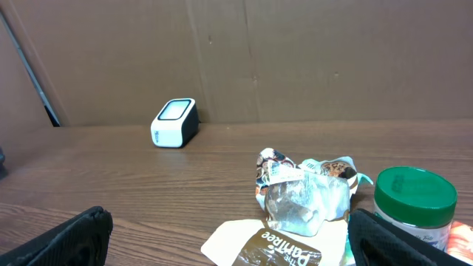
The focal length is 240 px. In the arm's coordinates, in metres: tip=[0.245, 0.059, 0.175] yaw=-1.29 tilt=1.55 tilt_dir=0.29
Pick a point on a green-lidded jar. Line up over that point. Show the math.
Green-lidded jar: pixel (414, 193)
Going straight down, the gripper lands: below the picture
Error right in the picture ~ 0.159 m
Error up in the picture ~ 0.111 m
Picture right, in the arm's axes = (cos(yaw), sin(yaw)) = (cos(-1.29), sin(-1.29)) = (0.277, -0.961)
Picture up, in the arm's axes = (-sin(yaw), cos(yaw)) = (0.961, 0.277)
Move = error right * picture right + error up * picture up = 0.159 * (0.277, -0.961) + 0.111 * (0.961, 0.277) = (0.151, -0.122) m
Goal = tip + move = (0.245, 0.059) + (0.151, -0.122) = (0.396, -0.063) m
Distance to move = sqrt(0.151**2 + (-0.122)**2) = 0.194 m
Lined up already (within 0.02 m)? 0.194 >= 0.02, so no
